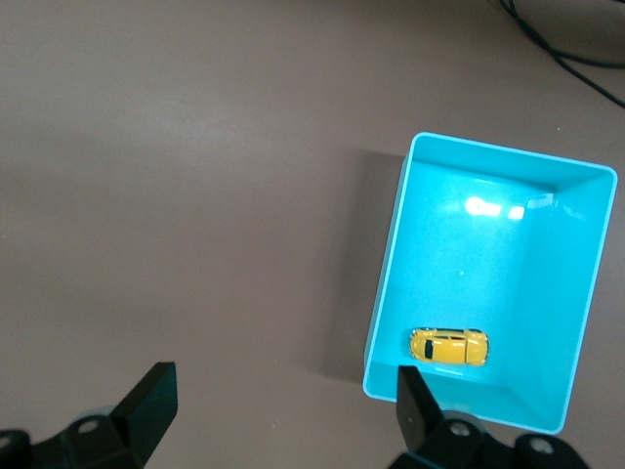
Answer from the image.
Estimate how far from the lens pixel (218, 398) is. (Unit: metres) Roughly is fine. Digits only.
0.56

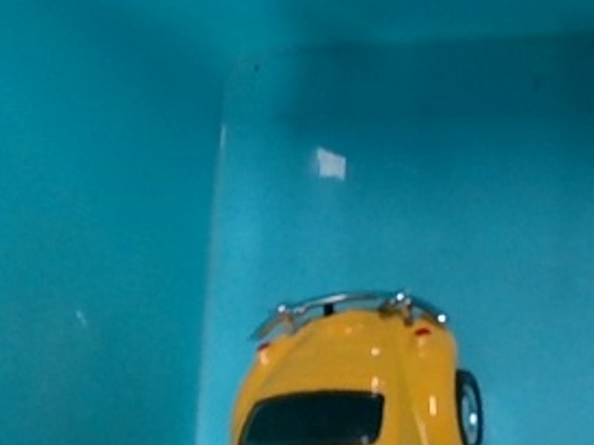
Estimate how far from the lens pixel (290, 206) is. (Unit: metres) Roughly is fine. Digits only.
0.19

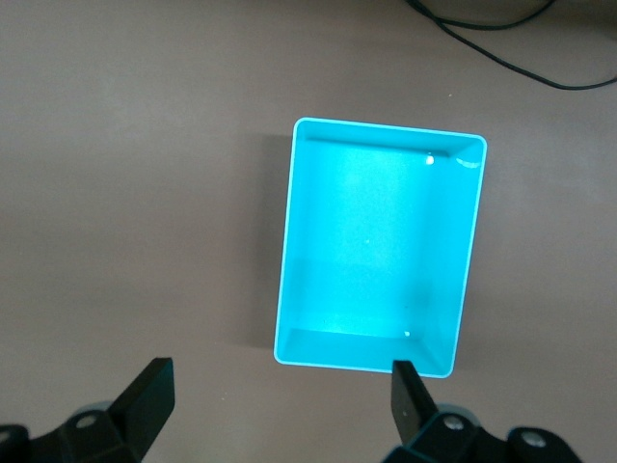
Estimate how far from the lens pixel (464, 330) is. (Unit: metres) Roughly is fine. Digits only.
0.59

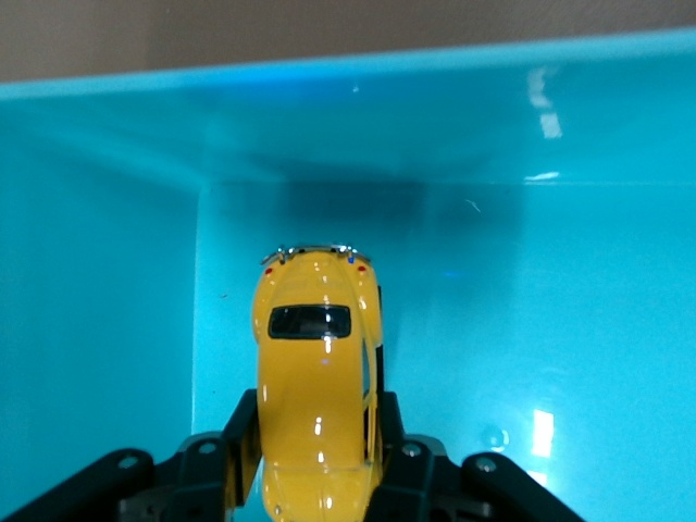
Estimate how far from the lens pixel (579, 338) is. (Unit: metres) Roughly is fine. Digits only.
0.18

